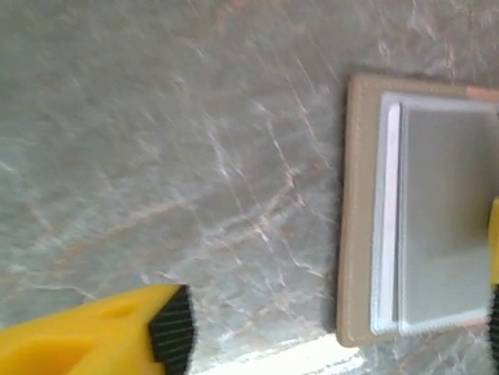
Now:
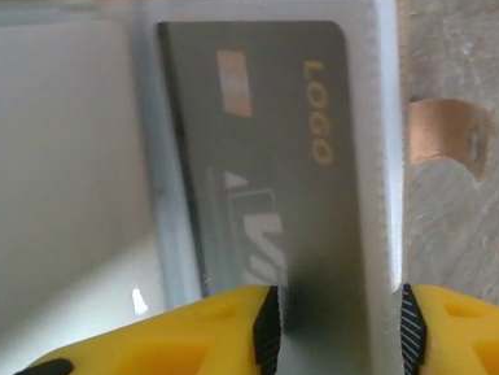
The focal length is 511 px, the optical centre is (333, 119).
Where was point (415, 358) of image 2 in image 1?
on the gripper
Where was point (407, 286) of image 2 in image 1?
on the gripper
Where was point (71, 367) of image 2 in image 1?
on the gripper
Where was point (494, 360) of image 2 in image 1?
on the gripper
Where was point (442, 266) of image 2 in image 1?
out of view
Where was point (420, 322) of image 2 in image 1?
on the gripper
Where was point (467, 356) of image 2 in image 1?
on the gripper
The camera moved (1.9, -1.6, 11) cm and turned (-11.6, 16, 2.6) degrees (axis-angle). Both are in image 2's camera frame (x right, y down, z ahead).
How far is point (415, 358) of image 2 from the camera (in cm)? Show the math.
Same point in image 1: it moves with the camera, so can't triangulate
Depth: about 8.2 cm
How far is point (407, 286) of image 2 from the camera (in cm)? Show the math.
Same point in image 1: it moves with the camera, so can't triangulate
Depth: about 8.9 cm
